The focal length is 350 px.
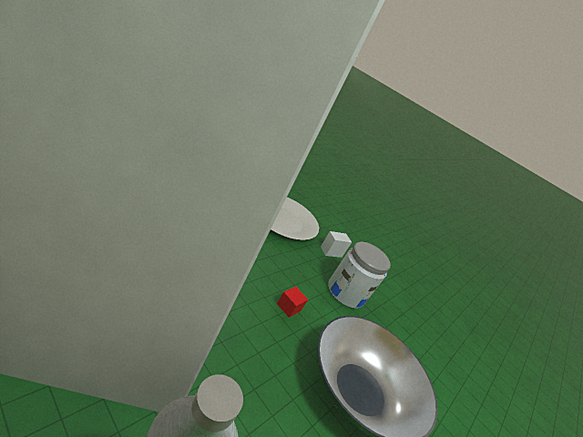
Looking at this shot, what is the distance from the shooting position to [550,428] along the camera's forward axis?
24.98 inches

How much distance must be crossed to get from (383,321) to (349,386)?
193 millimetres

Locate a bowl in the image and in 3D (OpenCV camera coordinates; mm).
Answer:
(375, 379), at (132, 253, 548)

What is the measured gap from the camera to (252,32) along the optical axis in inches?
7.38

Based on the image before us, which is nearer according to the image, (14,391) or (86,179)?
(86,179)

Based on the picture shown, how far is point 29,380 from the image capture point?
0.358 metres

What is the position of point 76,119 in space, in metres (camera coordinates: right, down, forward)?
(-0.132, -0.061, 0.214)

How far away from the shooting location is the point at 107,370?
347 millimetres

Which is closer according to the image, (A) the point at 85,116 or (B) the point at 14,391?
(A) the point at 85,116

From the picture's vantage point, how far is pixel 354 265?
0.627 meters

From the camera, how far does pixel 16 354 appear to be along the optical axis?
33.6 cm

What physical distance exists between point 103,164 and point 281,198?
12.0cm

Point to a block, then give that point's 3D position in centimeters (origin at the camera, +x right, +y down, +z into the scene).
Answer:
(335,244), at (9.7, 5.7, 76.4)

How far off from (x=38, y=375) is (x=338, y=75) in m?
0.402

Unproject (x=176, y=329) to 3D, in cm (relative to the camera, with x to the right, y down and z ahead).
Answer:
(-10.3, 9.9, 31.3)

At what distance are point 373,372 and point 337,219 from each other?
0.457 metres

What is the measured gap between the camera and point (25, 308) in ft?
0.991

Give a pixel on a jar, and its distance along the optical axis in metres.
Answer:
(359,275), 0.625 metres

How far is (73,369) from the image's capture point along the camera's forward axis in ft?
1.137

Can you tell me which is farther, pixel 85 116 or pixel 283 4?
pixel 85 116
